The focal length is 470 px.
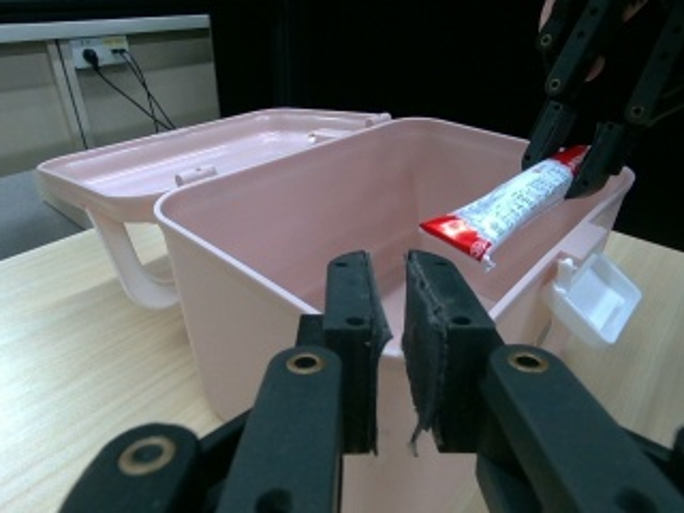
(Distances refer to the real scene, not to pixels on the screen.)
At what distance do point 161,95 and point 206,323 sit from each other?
152.6 cm

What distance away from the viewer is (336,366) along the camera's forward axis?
68 mm

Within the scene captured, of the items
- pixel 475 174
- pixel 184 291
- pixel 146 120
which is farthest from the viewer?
pixel 146 120

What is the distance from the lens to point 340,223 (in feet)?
1.044

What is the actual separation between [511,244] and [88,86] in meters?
1.451

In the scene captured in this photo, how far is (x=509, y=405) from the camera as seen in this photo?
6.2 cm

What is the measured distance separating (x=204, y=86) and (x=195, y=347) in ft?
5.158

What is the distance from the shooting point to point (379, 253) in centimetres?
36.5

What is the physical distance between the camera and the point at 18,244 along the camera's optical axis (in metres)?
1.582

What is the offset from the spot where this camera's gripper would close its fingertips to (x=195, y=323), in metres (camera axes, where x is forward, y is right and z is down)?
(0.109, -0.081, 0.030)

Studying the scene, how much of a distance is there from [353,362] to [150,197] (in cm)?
19.8

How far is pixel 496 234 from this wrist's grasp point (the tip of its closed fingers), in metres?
0.080

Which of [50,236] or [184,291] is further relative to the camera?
[50,236]

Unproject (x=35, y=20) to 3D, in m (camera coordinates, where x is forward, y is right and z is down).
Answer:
(1.258, -0.828, -0.638)

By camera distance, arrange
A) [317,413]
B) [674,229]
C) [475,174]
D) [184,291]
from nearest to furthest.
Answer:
[317,413] → [184,291] → [475,174] → [674,229]

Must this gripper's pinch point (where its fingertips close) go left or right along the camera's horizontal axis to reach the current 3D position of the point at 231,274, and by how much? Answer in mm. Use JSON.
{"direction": "left", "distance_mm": 51}

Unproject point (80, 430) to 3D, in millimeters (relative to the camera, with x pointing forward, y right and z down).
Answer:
(256, -144, 96)

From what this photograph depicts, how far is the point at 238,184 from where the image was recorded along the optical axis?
0.240m

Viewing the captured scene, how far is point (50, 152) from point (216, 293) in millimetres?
1492

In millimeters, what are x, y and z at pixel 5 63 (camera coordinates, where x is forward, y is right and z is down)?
(1233, -889, -512)

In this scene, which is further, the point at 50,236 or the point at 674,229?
the point at 50,236

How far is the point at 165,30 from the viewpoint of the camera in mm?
1462

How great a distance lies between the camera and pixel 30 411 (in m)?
0.266

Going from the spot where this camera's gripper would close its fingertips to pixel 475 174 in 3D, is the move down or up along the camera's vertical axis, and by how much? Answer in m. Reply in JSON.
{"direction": "up", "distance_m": 0.060}

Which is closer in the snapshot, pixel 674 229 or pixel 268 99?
pixel 674 229

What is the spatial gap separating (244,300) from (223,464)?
107mm

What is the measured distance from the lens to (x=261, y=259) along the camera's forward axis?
0.892 ft
